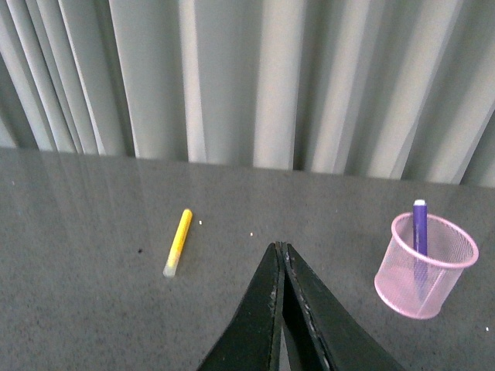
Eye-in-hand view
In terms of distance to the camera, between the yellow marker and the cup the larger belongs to the yellow marker.
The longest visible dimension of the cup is 12.6 centimetres.
